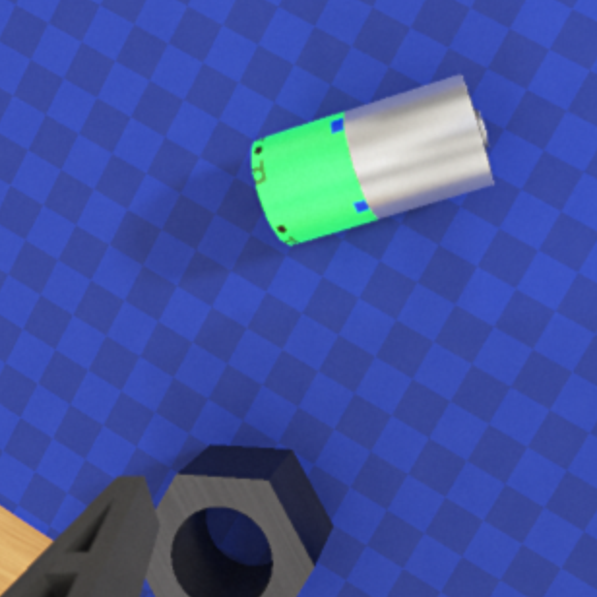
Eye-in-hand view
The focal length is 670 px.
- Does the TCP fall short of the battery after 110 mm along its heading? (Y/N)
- N
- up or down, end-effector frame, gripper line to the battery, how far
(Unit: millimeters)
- 24 mm up
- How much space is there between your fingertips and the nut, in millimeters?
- 101 mm
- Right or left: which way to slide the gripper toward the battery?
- left
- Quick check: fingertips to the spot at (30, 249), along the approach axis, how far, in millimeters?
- 90 mm
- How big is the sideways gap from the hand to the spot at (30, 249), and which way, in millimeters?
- 109 mm to the left
